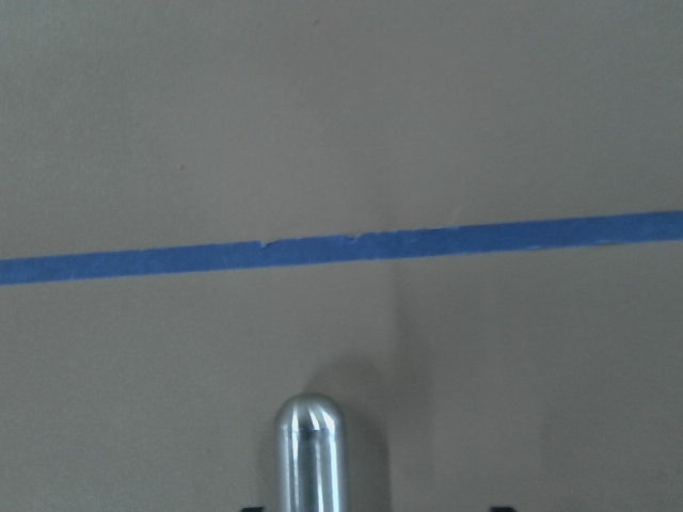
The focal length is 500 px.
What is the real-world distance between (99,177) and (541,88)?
6.50 inches

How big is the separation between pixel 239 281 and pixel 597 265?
0.415 feet

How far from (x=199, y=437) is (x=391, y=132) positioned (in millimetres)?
133

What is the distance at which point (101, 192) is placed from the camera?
7.48 inches

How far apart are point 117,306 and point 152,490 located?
7.1cm

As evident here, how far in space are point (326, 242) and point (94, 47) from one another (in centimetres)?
11.7

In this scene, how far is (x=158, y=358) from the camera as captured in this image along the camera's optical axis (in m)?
0.188

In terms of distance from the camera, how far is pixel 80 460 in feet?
0.629

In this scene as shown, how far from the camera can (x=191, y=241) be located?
7.33 inches

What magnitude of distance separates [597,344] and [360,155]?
0.345 ft

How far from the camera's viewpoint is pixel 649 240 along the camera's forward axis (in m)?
0.168

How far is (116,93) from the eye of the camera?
189 millimetres

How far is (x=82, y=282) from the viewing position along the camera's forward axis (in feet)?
0.627

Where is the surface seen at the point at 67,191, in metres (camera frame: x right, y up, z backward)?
(-0.106, 0.026, -0.192)

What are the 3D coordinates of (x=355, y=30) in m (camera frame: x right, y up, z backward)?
(0.005, 0.082, -0.178)

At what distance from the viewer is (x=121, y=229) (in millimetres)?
189

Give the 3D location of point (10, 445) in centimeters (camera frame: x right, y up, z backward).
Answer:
(-13.1, -7.4, -19.5)

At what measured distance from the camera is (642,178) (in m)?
0.168
